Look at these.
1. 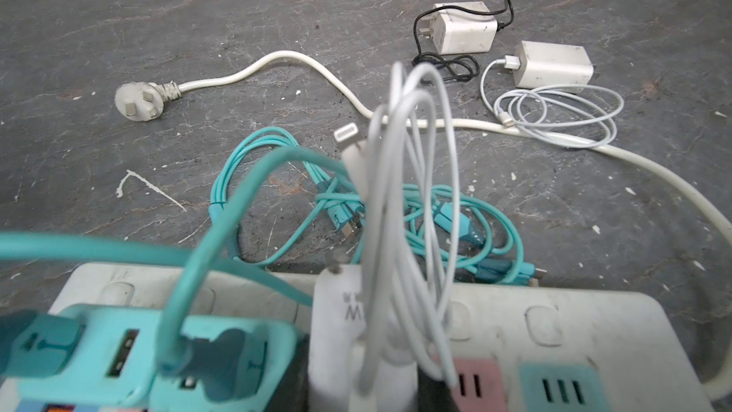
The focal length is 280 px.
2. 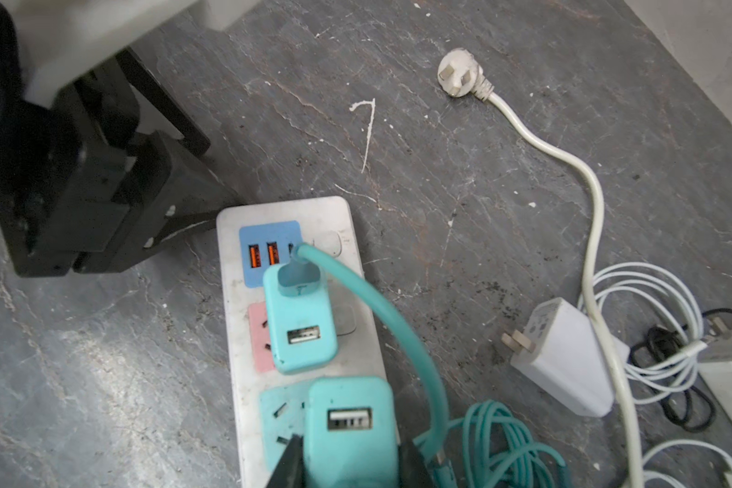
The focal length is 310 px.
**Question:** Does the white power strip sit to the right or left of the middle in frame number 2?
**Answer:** left

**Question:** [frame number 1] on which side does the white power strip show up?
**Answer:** right

